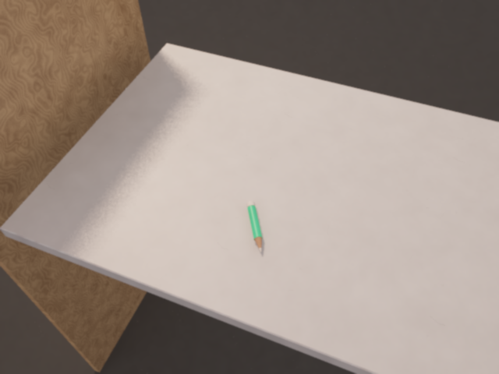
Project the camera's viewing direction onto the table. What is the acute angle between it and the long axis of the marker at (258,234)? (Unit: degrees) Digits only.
10
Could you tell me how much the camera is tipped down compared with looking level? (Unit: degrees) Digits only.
51
